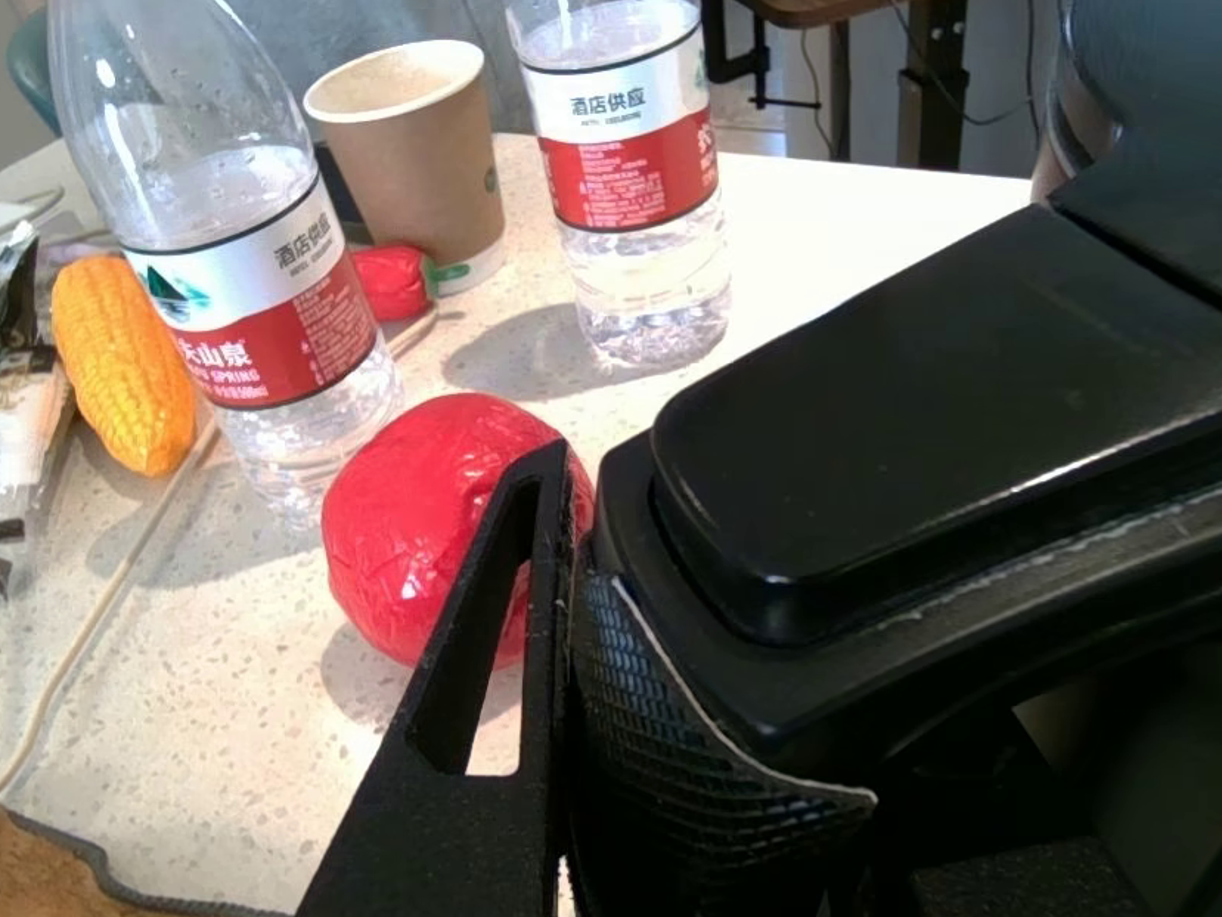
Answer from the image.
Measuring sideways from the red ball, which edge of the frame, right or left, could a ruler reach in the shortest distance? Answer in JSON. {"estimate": "left"}
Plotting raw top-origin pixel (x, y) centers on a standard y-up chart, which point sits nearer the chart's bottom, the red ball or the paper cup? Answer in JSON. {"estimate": "the paper cup"}
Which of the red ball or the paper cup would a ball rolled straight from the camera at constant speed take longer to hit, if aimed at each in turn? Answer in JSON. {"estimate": "the paper cup"}
